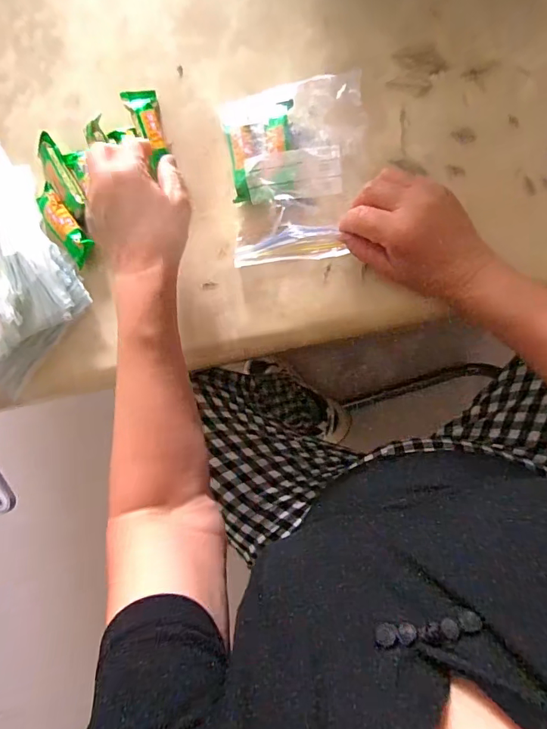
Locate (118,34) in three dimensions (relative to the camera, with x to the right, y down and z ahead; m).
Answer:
(-0.154, -0.328, 0.428)

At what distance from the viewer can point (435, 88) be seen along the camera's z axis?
381 millimetres

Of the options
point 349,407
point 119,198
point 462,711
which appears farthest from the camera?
point 349,407

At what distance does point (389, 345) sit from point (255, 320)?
474 mm

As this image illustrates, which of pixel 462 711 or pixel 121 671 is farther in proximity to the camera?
pixel 121 671

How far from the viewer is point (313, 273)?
15.75 inches

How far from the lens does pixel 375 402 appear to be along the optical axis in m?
0.81

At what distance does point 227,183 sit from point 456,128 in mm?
211

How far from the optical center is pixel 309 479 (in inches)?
18.85

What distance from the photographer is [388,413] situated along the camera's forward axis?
811mm

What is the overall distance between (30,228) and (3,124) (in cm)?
14.4

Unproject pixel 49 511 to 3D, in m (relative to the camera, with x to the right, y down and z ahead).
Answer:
(-0.662, 0.433, 1.267)

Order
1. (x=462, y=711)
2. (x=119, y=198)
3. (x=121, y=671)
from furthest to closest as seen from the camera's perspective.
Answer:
(x=119, y=198) > (x=121, y=671) > (x=462, y=711)

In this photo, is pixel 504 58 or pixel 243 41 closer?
pixel 504 58

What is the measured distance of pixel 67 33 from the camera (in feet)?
1.43

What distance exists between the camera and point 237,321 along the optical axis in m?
0.41

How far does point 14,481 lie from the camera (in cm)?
119.5

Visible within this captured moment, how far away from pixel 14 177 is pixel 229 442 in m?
0.33

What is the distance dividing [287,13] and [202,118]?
0.405 feet

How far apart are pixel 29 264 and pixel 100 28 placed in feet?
0.83

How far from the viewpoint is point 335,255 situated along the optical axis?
15.47 inches

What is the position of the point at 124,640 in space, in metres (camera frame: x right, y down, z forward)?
(-0.085, 0.159, 0.247)

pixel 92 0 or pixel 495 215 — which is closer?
pixel 495 215
